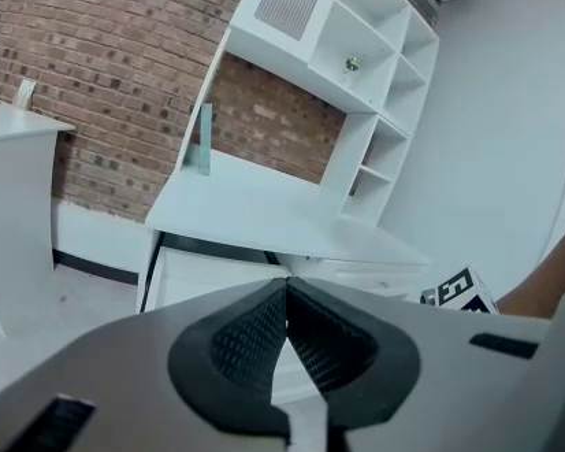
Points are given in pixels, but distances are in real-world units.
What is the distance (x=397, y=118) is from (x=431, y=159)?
379 millimetres

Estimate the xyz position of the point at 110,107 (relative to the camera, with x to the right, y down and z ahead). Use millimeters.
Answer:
(-762, -474, 647)

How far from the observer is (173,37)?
1.954 ft

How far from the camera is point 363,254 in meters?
0.611

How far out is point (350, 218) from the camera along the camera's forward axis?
0.991m

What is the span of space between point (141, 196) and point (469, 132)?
1830 mm

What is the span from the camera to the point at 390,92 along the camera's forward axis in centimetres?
100.1

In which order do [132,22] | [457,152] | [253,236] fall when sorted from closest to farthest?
[253,236] → [132,22] → [457,152]

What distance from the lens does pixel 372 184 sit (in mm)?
1101

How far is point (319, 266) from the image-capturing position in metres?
0.522

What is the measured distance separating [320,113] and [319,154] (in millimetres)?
230

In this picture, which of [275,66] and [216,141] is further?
[216,141]

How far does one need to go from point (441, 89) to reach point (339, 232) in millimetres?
1312

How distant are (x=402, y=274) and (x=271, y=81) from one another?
101.4 cm

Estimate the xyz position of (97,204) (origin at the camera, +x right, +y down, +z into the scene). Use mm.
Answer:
(-901, -61, 820)

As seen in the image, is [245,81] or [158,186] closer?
[245,81]

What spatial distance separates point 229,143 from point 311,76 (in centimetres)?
48.3

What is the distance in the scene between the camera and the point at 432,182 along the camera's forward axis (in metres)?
1.096

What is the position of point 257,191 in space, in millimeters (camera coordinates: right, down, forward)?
(-99, -138, 819)

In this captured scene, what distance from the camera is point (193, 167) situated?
745mm

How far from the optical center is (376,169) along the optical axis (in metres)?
1.092

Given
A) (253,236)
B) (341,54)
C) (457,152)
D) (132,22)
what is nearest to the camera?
(253,236)

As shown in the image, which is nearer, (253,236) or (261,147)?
(253,236)
